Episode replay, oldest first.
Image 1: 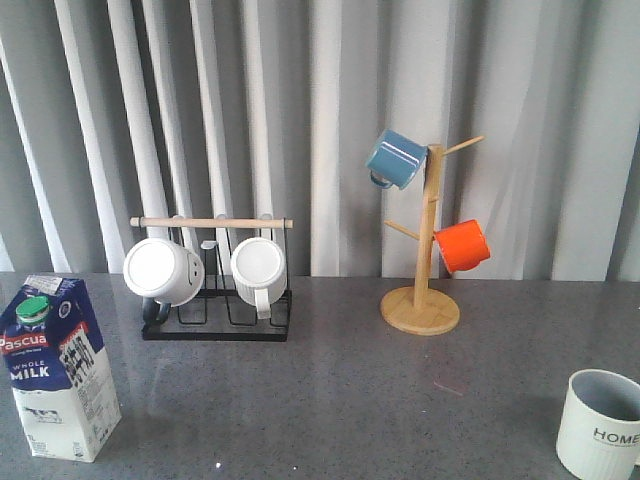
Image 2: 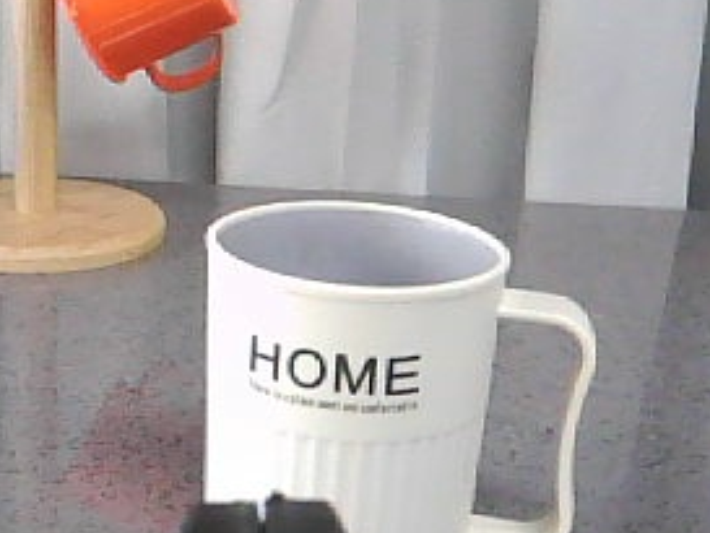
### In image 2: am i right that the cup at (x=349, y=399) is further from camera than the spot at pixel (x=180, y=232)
No

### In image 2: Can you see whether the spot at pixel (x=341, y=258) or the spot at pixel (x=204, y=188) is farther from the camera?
spot at pixel (x=204, y=188)

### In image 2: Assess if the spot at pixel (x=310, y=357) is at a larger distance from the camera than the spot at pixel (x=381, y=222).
No

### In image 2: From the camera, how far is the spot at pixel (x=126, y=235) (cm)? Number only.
62.9

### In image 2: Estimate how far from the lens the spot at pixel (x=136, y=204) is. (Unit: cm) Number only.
67.7

